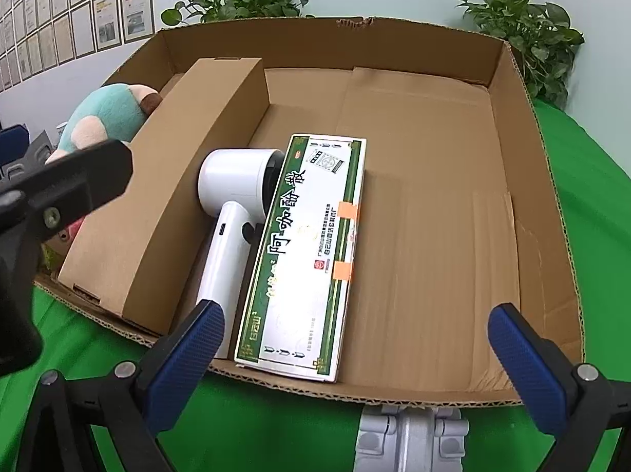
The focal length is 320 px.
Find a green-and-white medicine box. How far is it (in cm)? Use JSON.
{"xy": [304, 244], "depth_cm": 20.1}
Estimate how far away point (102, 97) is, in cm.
20.4
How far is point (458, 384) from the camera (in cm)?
18.4
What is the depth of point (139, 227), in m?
0.175
